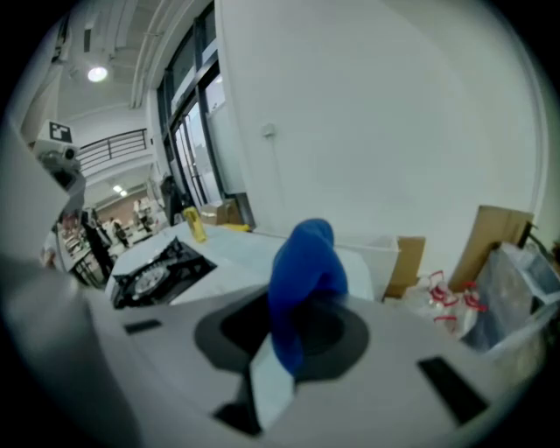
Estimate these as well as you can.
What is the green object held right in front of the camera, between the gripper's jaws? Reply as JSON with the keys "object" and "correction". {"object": "a soft-looking item, hard to identify", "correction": "it is blue, not green"}
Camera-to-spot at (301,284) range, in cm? 7.8
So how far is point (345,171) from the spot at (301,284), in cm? 77.8
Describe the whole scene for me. A wide-angle camera on a gripper looks out over a pale table in a large indoor space with a plain white wall and tall dark-framed windows. A black bag-like item and a yellow object sit on the table, with brown boxes and plastic bags with red details off to the right. In the distance on the left, there is a busy work area with a railing above it.
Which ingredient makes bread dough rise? Yeast
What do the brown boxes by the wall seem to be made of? Cardboard
